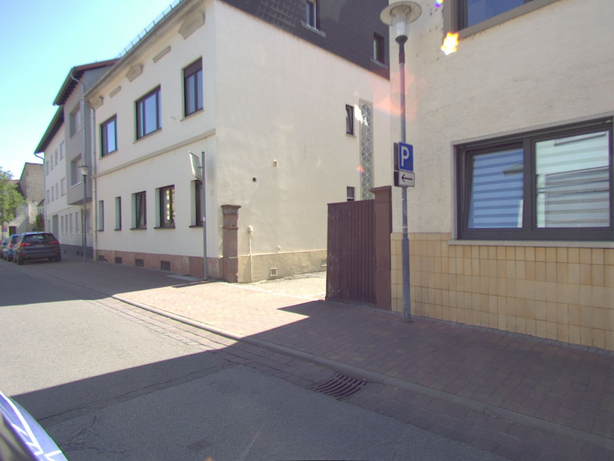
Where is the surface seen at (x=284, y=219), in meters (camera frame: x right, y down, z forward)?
(-0.76, -0.34, 12.96)

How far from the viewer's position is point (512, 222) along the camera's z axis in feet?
16.9

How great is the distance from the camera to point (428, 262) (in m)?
6.12

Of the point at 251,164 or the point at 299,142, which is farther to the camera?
the point at 299,142

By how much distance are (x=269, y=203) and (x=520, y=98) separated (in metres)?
8.61

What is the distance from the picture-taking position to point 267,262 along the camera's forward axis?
40.6 feet

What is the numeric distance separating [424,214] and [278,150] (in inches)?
298

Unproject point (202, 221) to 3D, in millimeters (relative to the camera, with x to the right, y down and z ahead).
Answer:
(-3204, -286, 11979)

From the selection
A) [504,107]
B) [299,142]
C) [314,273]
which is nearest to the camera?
[504,107]

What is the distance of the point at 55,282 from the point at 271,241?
19.2ft

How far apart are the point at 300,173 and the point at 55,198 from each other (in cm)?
3023

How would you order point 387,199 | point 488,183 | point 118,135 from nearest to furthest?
point 488,183 < point 387,199 < point 118,135

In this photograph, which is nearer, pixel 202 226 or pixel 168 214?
pixel 202 226

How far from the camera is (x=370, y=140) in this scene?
1635 cm

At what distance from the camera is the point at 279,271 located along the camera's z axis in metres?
9.75

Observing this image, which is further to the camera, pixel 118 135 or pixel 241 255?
pixel 118 135

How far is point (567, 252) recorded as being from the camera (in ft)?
15.2

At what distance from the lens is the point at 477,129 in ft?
19.2

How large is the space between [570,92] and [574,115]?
29 centimetres

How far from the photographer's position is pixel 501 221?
523 cm

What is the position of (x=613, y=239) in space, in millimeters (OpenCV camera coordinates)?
(3558, 96, 4265)

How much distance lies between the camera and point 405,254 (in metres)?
6.49

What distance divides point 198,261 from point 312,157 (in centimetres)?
528
